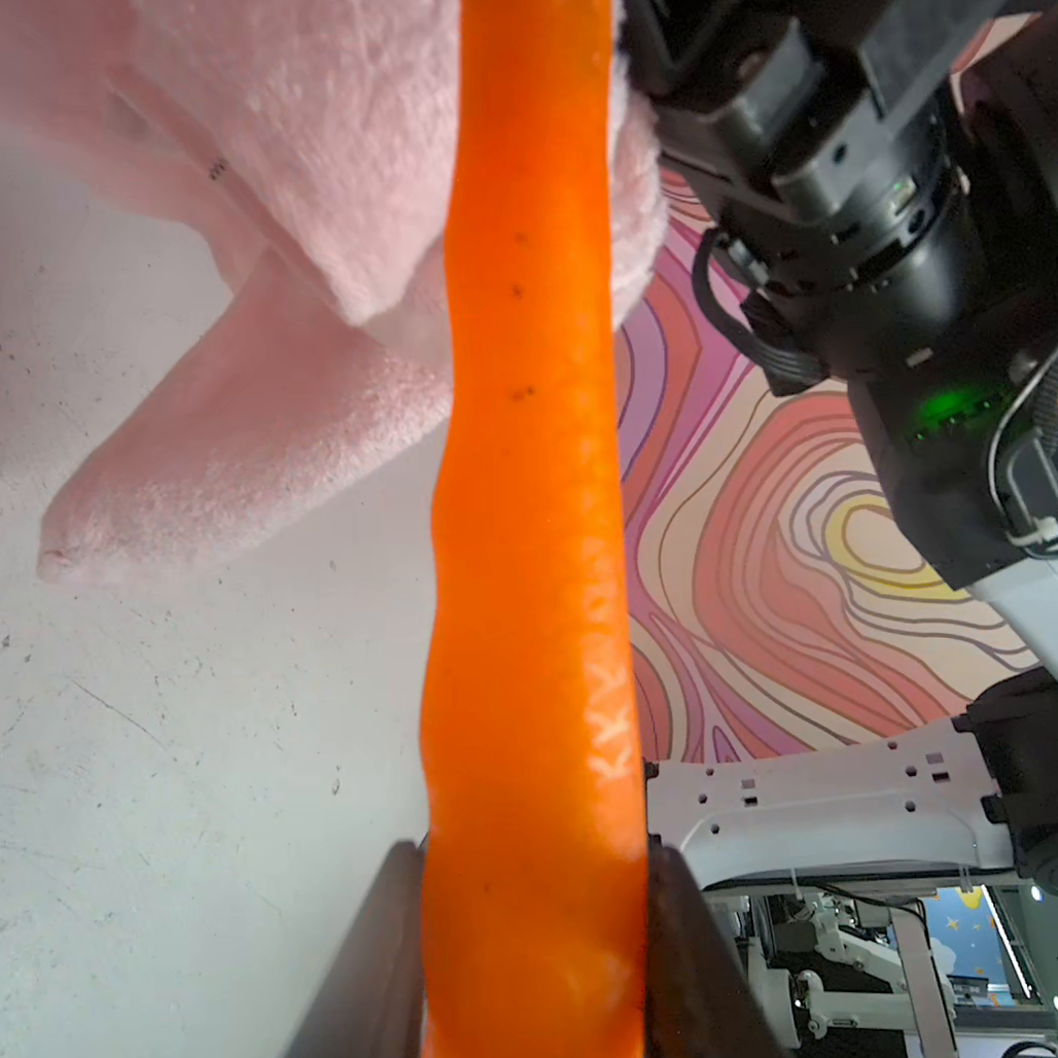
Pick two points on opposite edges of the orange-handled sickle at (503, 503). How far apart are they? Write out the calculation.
Physical size ≈ 2.1 cm
Edges: (434, 503), (620, 505)
Size in the image = √((620 - 434)² + (505 - 503)²) = 186 px
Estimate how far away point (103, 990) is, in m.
0.255
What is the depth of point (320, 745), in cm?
38.8
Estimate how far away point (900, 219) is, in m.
0.174
